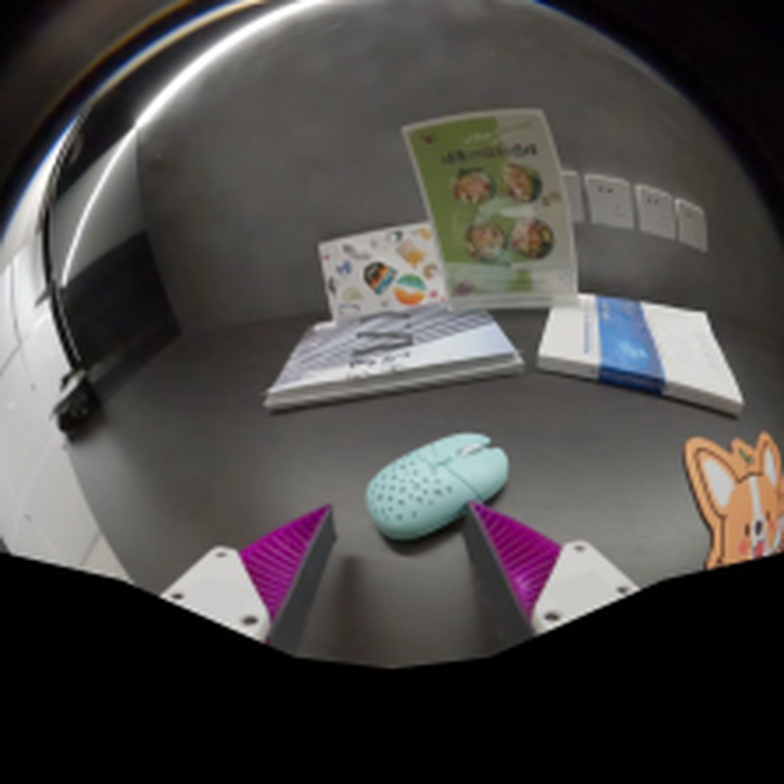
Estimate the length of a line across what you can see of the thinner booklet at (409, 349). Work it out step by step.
True size ≈ 29.5 cm
Edge pixels: (283, 369), (501, 335)
Size in the image = √((501 - 283)² + (369 - 335)²) = 221 px
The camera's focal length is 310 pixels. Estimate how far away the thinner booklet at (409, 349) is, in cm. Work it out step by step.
Distance from the camera = focal length · true size / size in the image = 310 · 29.5 / 221 = 41.4 cm
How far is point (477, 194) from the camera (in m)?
0.352
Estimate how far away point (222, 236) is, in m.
0.595
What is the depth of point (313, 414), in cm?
33.6
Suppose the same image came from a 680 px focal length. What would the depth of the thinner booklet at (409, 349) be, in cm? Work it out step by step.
Distance from the camera = focal length · true size / size in the image = 680 · 29.5 / 221 = 90.8 cm
